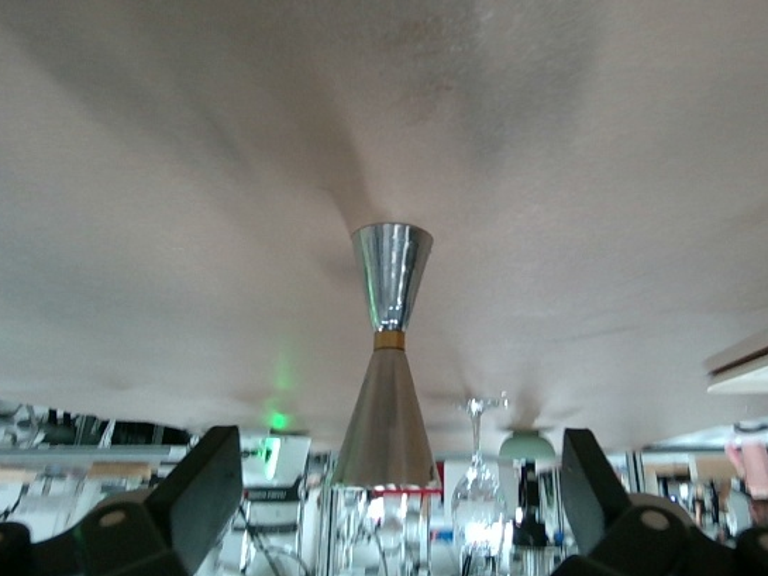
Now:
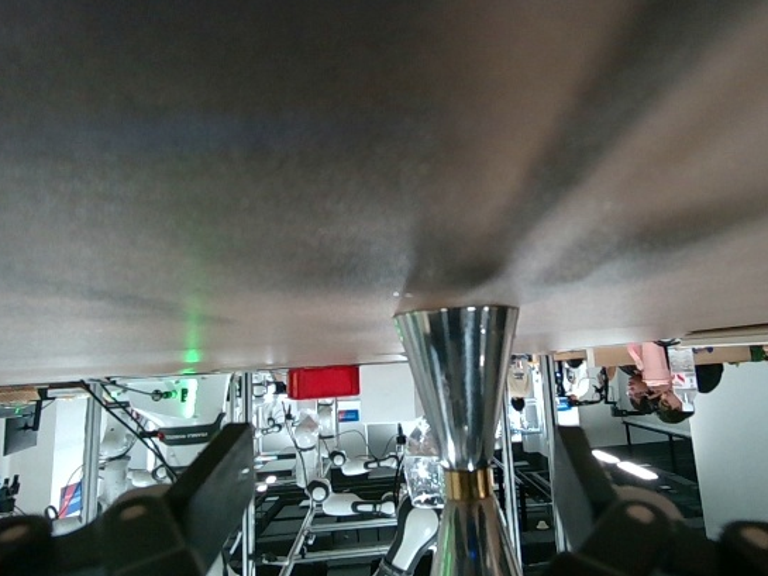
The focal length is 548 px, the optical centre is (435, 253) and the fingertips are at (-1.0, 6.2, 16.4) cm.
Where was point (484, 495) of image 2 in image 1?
[395, 348]
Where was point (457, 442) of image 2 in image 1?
[379, 312]
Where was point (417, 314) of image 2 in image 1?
[363, 230]
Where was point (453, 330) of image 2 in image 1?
[377, 232]
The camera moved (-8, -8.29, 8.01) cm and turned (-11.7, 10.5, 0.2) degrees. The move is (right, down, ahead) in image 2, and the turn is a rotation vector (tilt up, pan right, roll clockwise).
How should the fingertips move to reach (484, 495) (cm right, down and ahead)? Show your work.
Match in image 1: (395, 348)
Lens distortion: small
With the camera's turn undone = (395, 348) rotated by (11.7, -10.5, -0.2) degrees = (293, 236)
Parallax in y = 236 − 495 = -259 px
Pixels from centre = 236 − 253 = -17 px
Depth = (focal length × move down − pixels from centre × move ahead) / parallax = (548 × (-8.29) − (-17) × 8.01) / (-259) = (-4542.92 − (-136.17)) / (-259) = -4406.75 / (-259) = 17.0 cm
Right of the camera = (x − centre x) × depth / focal length = (484 − 435) × 17.0 / 548 = 1.5 cm
Down from the camera = (y − centre y) × depth / focal length = (495 − 253) × 17.0 / 548 = 7.5 cm
Offset = (right, down, depth) − fingertips = (1.5, 7.5, 17.0) − (-1.0, 6.2, 16.4) = (2.5, 1.3, 0.6) cm
Is that point where the fingertips would close? maybe
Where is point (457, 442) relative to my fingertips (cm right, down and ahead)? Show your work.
Match in image 1: (379, 312)
Lens distortion: small
With the camera's turn undone = (379, 312) rotated by (11.7, -10.5, -0.2) degrees = (274, 200)
Parallax in y = 200 − 442 = -242 px
Pixels from centre = 200 − 253 = -53 px
Depth = (focal length × move down − pixels from centre × move ahead) / parallax = (548 × (-8.29) − (-53) × 8.01) / (-242) = (-4542.92 − (-424.53)) / (-242) = -4118.39 / (-242) = 17.0 cm
Right of the camera = (x − centre x) × depth / focal length = (457 − 435) × 17.0 / 548 = 0.7 cm
Down from the camera = (y − centre y) × depth / focal length = (442 − 253) × 17.0 / 548 = 5.9 cm
Offset = (right, down, depth) − fingertips = (0.7, 5.9, 17.0) − (-1.0, 6.2, 16.4) = (1.7, -0.3, 0.6) cm
Is that point where the fingertips would close? maybe
